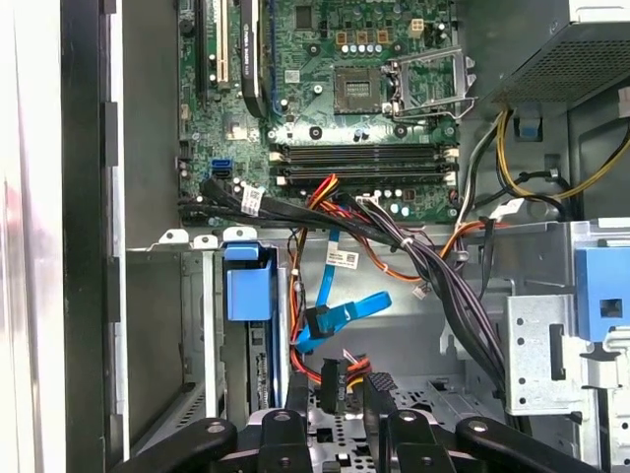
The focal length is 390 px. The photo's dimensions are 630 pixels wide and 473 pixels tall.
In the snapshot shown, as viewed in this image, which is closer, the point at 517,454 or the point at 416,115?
the point at 517,454

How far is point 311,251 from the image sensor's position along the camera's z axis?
35.6 cm

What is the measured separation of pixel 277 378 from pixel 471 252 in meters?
0.197

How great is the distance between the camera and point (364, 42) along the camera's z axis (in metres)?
0.341

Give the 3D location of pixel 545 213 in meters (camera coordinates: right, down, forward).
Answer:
(0.198, -0.023, 0.330)

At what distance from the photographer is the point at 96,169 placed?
0.185m

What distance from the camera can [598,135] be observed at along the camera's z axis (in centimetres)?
32.3

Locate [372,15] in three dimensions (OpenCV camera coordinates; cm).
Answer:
(5.4, -20.3, 34.8)

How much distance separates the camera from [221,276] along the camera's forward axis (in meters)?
0.206

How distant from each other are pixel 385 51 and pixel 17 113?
1.134ft

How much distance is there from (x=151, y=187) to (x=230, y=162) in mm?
86

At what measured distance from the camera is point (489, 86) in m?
0.298

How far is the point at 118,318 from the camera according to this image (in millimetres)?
190

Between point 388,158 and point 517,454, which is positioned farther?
point 388,158

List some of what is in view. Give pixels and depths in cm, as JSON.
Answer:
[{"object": "motherboard", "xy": [345, 99], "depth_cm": 34.6}, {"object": "black plug", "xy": [330, 378], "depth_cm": 18.0}]

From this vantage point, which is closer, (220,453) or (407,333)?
(220,453)

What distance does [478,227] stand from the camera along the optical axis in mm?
312

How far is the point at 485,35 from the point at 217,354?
0.304m
